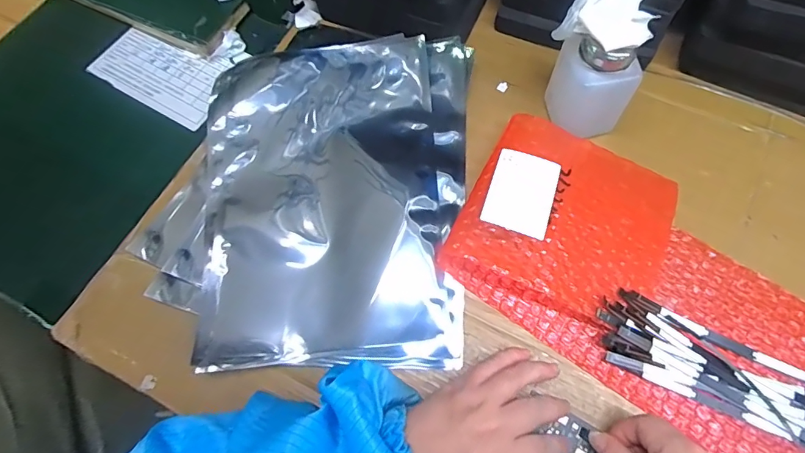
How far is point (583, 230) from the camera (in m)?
0.337
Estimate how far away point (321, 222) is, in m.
0.371
